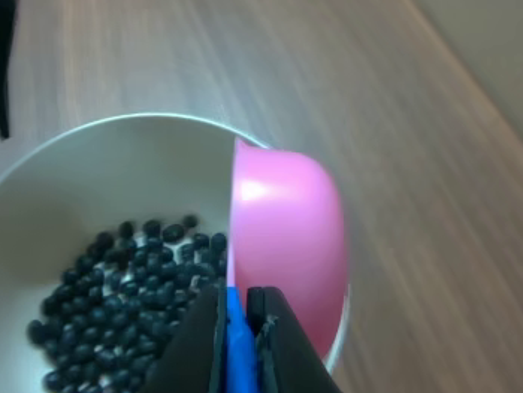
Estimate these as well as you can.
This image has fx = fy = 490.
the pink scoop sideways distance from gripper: Right: 0.4 inches.
